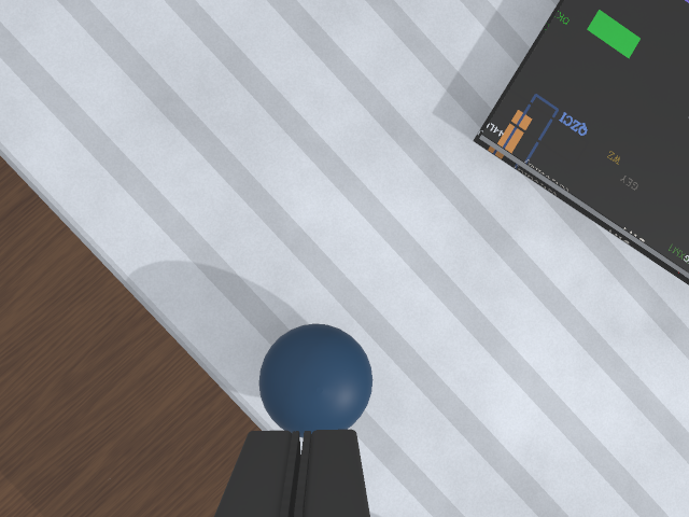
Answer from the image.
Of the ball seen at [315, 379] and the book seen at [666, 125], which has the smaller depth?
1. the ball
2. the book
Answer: 1
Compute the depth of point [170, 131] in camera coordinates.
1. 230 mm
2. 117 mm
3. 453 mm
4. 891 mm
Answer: 1
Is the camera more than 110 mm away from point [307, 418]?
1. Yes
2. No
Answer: 1
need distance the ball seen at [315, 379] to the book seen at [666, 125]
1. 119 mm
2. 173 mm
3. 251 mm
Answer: 2
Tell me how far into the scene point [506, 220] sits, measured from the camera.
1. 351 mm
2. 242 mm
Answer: 2
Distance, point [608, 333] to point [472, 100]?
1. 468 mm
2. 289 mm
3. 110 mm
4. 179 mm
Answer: 3
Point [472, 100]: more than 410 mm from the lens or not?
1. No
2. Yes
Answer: 1
